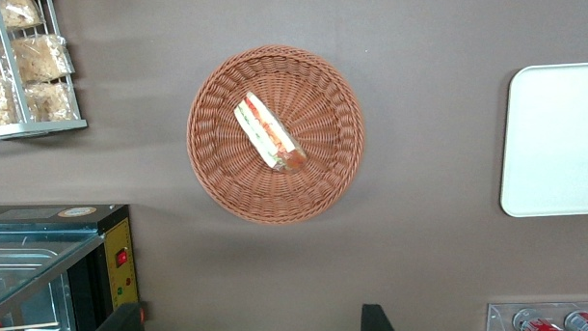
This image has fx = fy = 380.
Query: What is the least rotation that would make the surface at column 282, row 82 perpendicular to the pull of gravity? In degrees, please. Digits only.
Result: 8
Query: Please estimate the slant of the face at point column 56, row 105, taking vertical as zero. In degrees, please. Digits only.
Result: 77
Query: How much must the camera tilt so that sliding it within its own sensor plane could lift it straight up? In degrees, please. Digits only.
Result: 81
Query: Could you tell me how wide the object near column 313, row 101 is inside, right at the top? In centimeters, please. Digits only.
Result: 27
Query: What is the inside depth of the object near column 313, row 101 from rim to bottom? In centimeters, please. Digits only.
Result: 4
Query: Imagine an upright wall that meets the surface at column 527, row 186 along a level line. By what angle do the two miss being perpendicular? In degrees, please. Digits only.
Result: 0
